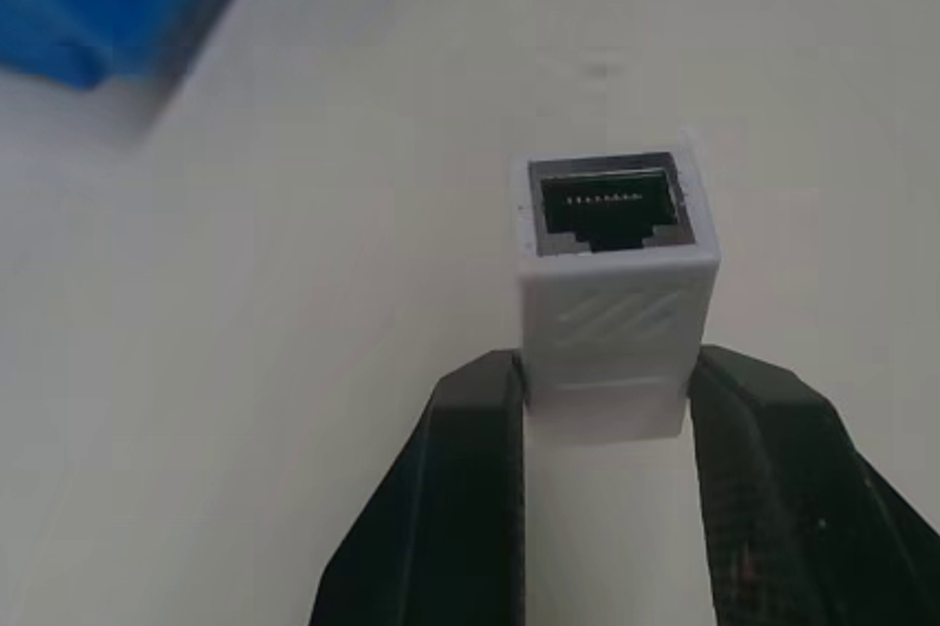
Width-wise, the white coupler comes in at 0.019 meters.
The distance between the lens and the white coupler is 0.083 meters.
